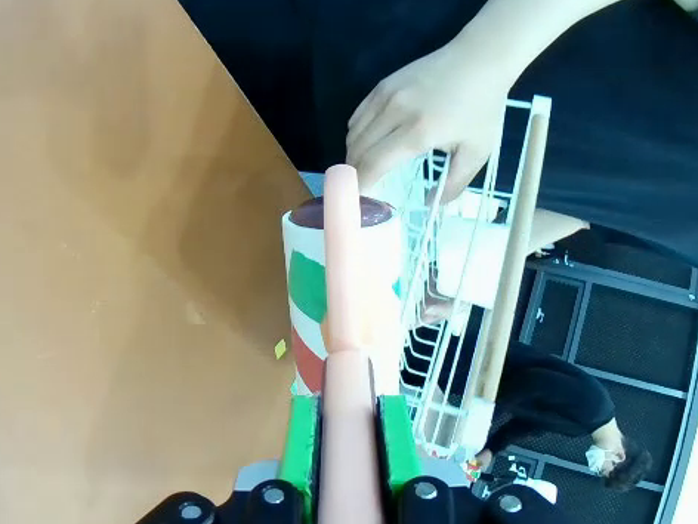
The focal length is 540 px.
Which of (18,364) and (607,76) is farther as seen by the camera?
(607,76)

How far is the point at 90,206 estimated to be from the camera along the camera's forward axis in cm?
38.2

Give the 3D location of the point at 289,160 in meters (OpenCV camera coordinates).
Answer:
(-0.071, -0.120, 0.626)

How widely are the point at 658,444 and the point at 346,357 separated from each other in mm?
5057

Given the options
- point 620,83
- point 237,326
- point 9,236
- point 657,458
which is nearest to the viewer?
point 9,236

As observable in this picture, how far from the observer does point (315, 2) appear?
575 mm

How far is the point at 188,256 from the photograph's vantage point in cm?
50.2

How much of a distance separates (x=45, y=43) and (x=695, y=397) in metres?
5.13

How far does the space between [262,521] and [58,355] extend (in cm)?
35.2

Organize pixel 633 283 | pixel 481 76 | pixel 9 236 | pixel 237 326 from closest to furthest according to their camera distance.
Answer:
1. pixel 9 236
2. pixel 481 76
3. pixel 237 326
4. pixel 633 283

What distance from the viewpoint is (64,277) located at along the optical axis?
371 millimetres

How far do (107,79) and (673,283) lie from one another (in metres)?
5.24

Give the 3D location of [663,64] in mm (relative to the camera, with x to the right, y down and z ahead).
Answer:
(325, -208, 465)

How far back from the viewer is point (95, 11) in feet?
1.11

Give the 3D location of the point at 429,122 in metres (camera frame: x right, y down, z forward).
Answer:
(0.061, -0.106, 0.393)

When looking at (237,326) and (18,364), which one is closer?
(18,364)

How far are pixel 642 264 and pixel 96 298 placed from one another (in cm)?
515.4

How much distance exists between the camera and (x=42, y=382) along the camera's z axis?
36.4 cm

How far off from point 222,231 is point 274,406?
0.949ft

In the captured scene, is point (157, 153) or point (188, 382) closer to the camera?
point (157, 153)

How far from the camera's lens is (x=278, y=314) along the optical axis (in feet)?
2.23

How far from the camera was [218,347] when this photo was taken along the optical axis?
1.854 feet

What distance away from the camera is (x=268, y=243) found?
24.46 inches
